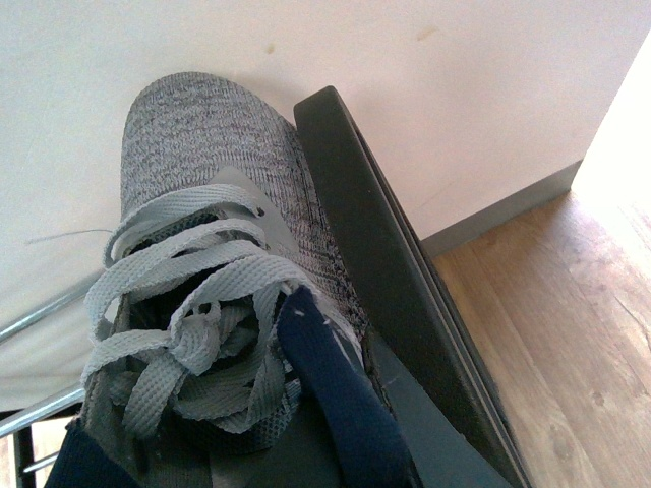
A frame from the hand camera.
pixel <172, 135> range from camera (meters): 0.153
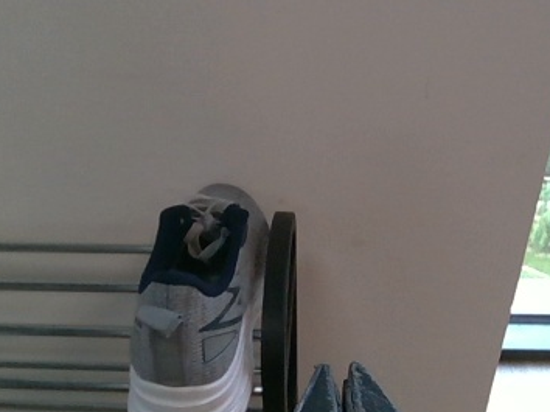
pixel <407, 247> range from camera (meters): 0.611
